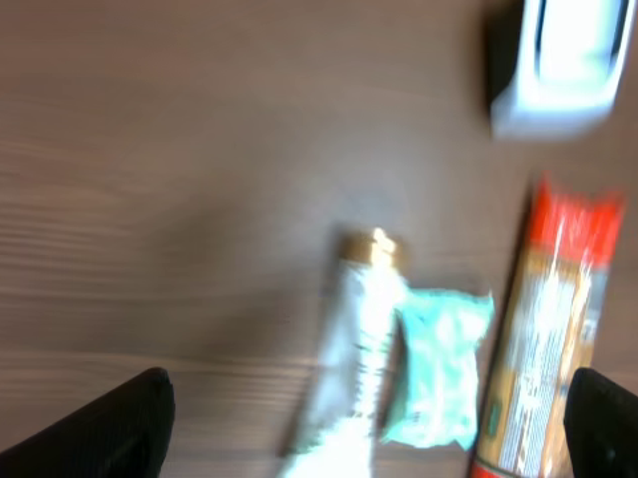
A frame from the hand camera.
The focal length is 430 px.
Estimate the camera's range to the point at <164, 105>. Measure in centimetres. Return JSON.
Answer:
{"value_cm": 35}
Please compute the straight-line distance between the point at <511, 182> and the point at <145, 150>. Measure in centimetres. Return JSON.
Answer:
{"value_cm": 31}
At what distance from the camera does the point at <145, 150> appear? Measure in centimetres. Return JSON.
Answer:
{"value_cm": 35}
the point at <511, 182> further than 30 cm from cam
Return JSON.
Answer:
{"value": true}
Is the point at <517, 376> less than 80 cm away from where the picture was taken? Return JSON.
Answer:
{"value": true}
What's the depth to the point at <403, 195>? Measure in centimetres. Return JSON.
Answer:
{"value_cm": 37}
